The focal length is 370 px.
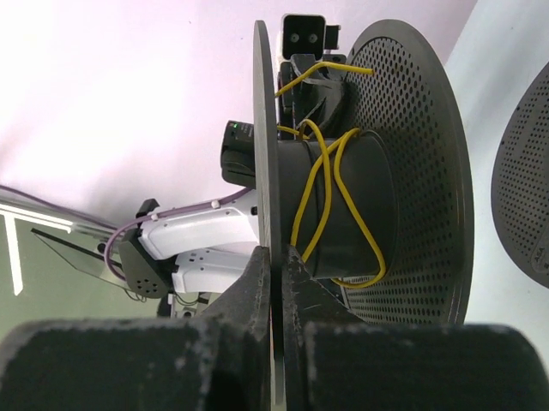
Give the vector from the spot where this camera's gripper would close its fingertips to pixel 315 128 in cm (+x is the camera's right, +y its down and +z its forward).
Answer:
(2.6, -7.1, 10.4)

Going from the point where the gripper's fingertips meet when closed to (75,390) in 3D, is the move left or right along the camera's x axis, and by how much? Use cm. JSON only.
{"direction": "left", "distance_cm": 1.8}

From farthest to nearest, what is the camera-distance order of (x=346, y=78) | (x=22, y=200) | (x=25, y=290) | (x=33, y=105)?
(x=25, y=290) → (x=22, y=200) → (x=33, y=105) → (x=346, y=78)

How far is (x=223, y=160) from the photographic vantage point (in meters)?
0.405

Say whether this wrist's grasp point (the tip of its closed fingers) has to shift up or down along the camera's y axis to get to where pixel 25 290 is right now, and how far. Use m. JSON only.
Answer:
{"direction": "down", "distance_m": 0.289}

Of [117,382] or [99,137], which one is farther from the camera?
[99,137]

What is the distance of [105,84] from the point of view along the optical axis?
741 millimetres

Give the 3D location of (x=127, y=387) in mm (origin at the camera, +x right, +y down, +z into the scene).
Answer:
(-12, 15, 31)

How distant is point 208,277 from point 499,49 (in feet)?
1.652

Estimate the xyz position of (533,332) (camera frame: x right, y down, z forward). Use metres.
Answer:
(0.224, 0.110, 0.312)

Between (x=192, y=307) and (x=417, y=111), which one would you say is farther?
(x=192, y=307)

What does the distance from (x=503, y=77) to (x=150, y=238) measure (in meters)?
0.495

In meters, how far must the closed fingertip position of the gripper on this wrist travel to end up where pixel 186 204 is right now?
0.767

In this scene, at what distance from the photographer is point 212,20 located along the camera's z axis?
0.666 meters

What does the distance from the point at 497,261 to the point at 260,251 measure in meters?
0.345

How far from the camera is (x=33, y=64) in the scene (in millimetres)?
728

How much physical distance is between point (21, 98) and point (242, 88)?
1.519 ft

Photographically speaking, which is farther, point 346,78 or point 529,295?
point 529,295

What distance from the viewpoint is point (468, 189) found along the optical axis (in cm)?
14.4

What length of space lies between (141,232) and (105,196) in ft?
1.477

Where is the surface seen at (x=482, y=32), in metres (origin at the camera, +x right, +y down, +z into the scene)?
(0.301, -0.250, 0.525)

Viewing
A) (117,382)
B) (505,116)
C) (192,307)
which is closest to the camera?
(117,382)

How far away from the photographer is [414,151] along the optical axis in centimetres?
17.9

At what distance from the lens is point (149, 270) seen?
1.687ft

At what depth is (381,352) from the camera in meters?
0.032

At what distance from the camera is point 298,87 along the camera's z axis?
0.322 meters

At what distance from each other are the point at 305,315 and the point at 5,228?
140.1 centimetres
